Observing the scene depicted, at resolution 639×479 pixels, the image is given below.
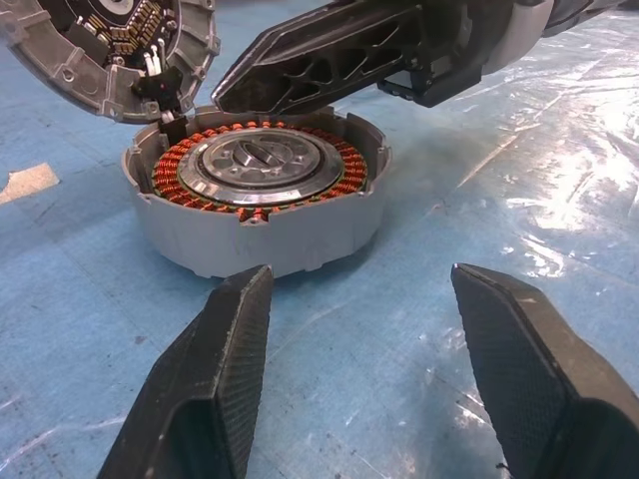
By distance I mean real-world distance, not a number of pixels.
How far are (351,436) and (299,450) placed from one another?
0.013m

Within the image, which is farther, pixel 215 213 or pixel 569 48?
pixel 569 48

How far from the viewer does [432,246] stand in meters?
0.154

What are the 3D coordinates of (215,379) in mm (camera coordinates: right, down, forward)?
(-17, 22, 63)

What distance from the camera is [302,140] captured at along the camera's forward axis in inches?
6.12

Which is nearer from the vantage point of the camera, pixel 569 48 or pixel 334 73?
pixel 334 73

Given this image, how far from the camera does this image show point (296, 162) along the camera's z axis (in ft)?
0.468

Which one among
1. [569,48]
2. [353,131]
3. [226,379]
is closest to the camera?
[226,379]

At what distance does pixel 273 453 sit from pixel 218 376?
0.041 m

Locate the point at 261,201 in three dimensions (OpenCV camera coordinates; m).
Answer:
(-0.020, -0.013, 0.126)

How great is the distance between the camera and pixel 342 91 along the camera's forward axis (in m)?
0.133

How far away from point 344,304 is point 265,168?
55mm

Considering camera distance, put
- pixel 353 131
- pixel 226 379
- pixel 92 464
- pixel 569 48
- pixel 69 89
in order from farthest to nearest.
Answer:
pixel 569 48, pixel 353 131, pixel 69 89, pixel 92 464, pixel 226 379

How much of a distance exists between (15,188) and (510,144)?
258 millimetres

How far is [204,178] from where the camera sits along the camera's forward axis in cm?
13.3

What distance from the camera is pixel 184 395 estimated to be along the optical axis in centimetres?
6.1

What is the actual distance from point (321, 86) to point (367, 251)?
6.2cm

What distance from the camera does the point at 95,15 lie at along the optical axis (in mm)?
131

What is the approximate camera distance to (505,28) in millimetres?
138

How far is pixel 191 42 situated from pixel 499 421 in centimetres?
17.5

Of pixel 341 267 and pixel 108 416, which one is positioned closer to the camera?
pixel 108 416

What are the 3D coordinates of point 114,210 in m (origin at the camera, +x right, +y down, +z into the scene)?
(-0.089, -0.013, 0.165)

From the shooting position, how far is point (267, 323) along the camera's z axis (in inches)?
4.32
